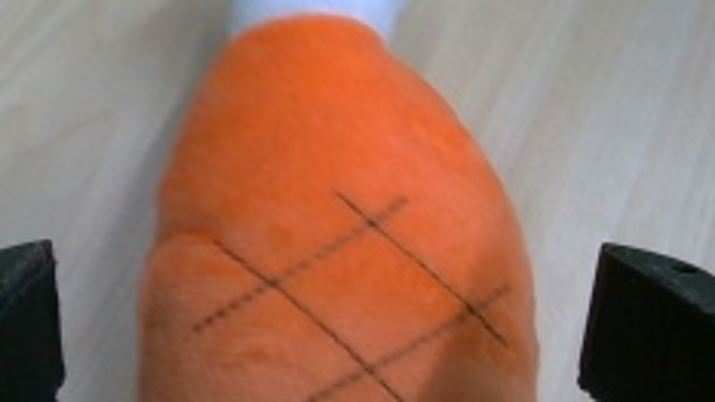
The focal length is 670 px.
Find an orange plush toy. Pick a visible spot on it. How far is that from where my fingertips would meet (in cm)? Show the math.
Where the fingertips would meet: at (320, 280), depth ≈ 11.4 cm
Orange plush toy: at (339, 394), depth ≈ 10.8 cm
Ahead = object depth - fingertip depth = 10.8 - 11.4 = -0.6 cm
Right of the fingertips ≈ 0.3 cm
Down from the fingertips ≈ 1.8 cm
Straight-line distance = sqrt(ahead^2 + right^2 + down^2) = sqrt((-0.6)^2 + 0.3^2 + 1.8^2) = 1.9 cm
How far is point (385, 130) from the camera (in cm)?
12.3
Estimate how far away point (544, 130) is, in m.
0.179
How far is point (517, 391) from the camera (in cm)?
11.1
